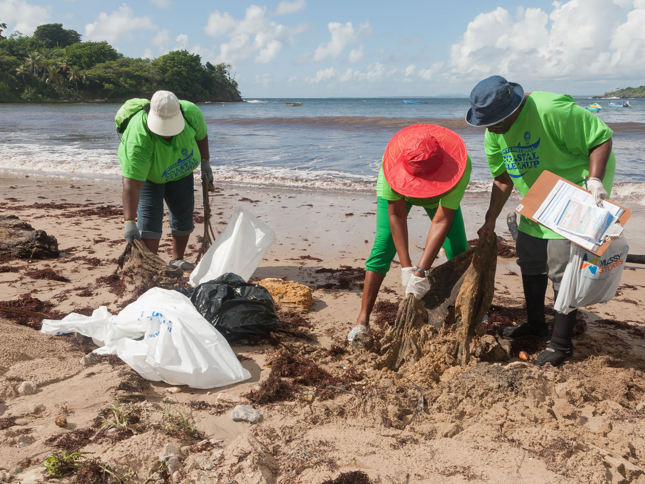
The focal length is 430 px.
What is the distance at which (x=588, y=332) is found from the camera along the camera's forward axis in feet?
10.4

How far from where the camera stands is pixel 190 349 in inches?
87.2

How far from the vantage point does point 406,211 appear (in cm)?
274

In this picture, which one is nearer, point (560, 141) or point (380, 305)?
point (560, 141)

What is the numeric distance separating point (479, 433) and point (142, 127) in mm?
3034

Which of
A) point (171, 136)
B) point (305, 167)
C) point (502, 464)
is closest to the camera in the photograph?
point (502, 464)

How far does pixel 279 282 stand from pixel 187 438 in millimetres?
1849

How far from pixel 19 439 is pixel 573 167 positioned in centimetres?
306

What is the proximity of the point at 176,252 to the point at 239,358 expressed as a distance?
1.86m

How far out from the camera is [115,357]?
2.42m

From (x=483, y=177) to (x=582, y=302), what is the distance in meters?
7.85

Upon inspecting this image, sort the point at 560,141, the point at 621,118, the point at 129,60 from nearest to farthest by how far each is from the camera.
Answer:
the point at 560,141, the point at 621,118, the point at 129,60

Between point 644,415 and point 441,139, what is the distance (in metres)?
1.75

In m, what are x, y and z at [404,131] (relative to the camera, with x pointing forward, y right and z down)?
(2.74, 0.52, -0.71)

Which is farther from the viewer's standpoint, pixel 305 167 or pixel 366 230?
pixel 305 167

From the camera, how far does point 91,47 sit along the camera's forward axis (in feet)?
201

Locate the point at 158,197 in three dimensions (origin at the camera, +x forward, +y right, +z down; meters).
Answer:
(3.69, -1.44, -0.39)

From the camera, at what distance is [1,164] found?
10.6 metres

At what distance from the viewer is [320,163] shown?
459 inches

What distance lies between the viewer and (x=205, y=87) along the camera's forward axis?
236ft

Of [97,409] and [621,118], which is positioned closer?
[97,409]

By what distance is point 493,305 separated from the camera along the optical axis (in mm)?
3667

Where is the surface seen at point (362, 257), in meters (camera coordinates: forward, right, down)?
(4.78, 0.44, 0.17)
